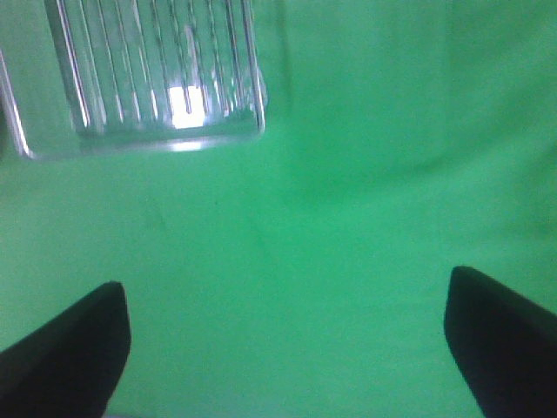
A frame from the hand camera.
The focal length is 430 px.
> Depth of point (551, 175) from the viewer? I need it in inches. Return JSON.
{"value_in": 11}
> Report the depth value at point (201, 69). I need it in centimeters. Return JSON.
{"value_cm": 27}
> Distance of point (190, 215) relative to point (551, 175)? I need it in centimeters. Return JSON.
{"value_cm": 23}
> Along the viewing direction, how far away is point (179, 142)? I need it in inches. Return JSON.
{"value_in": 11}
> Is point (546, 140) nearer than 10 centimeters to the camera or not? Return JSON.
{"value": false}
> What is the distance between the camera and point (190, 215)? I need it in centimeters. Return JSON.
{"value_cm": 29}
